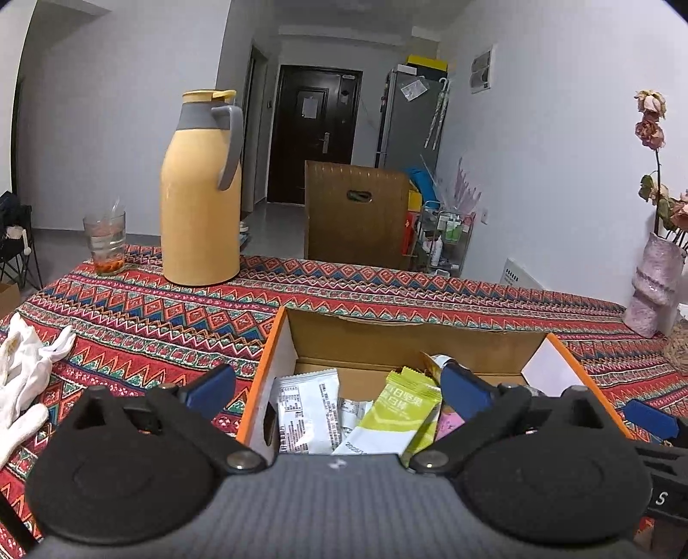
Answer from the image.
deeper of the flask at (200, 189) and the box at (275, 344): the flask
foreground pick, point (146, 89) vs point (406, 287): point (406, 287)
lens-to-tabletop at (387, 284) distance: 22.8 inches
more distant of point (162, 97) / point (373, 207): point (162, 97)
